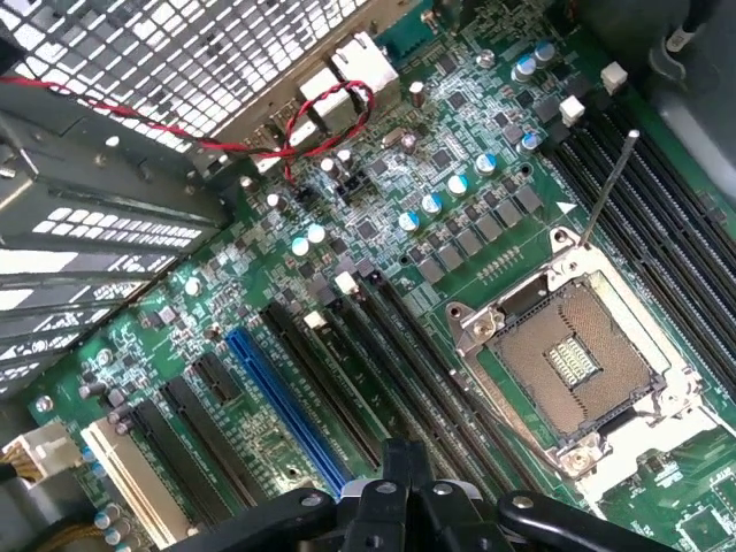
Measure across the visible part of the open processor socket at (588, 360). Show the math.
Actual size ≈ 7.7 cm
Endpoints: (508, 421), (650, 313)
Apparent size = √((650 − 508)² + (421 − 313)²) = 178 px
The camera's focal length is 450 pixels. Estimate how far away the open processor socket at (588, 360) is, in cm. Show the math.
Distance from the camera = focal length × actual size / apparent size = 450 × 7.7 / 178 = 19.5 cm
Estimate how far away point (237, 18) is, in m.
0.13
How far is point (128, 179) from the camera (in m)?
0.15
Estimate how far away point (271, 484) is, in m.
0.22
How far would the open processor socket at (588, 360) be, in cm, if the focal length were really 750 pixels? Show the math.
Distance from the camera = focal length × actual size / apparent size = 750 × 7.7 / 178 = 32.4 cm
